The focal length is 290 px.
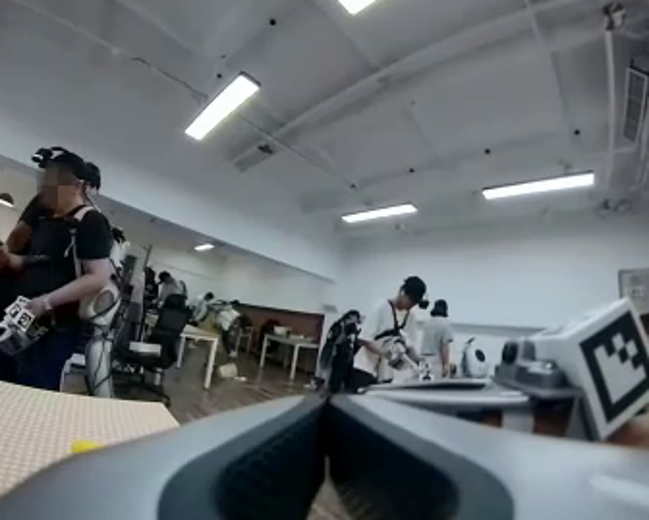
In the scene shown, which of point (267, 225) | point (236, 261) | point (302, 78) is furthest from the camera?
point (236, 261)

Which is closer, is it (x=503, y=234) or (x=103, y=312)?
(x=103, y=312)

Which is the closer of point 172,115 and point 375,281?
point 172,115

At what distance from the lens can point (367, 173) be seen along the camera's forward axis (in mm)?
4032

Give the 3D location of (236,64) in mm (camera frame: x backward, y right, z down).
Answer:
(-2682, -934, -2092)

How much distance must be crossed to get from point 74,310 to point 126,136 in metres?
3.136

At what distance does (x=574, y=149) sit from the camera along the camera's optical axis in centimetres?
264.0

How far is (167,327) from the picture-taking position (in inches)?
110.37

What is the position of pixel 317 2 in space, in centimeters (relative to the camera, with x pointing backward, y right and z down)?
(-191.9, -4.2, -211.5)

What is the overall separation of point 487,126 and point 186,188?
388.4cm

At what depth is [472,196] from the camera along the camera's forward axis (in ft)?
12.898

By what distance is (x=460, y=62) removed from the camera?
82.96 inches

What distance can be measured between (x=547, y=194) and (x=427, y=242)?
196.8 centimetres

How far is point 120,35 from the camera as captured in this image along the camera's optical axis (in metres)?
2.325

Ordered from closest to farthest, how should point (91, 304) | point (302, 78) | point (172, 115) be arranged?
1. point (91, 304)
2. point (302, 78)
3. point (172, 115)

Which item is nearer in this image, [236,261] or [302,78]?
[302,78]

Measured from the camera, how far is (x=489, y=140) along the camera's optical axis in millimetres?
2952

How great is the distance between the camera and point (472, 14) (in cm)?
175.7

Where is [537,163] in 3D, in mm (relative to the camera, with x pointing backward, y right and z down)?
(-3028, 2621, -1161)

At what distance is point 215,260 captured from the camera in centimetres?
634.2

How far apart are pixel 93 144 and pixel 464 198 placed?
5.098 metres

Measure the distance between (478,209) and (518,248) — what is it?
0.814 m

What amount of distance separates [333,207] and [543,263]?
129.67 inches
